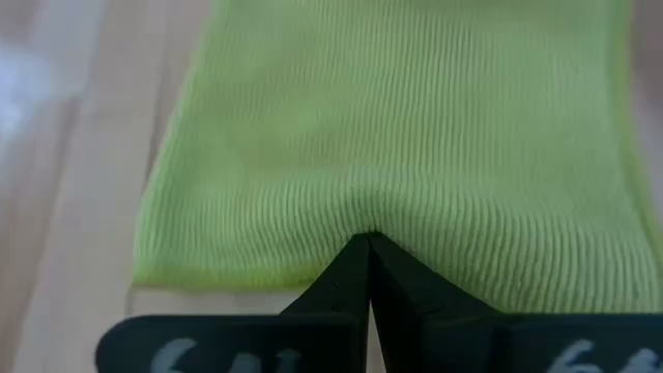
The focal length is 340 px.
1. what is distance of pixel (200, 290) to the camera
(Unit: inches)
4.8
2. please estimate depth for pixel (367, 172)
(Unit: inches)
4.5
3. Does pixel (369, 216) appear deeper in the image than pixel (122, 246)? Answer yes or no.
No.
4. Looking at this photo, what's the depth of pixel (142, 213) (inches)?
4.9
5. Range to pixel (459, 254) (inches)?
4.0
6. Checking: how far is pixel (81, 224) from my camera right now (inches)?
5.5
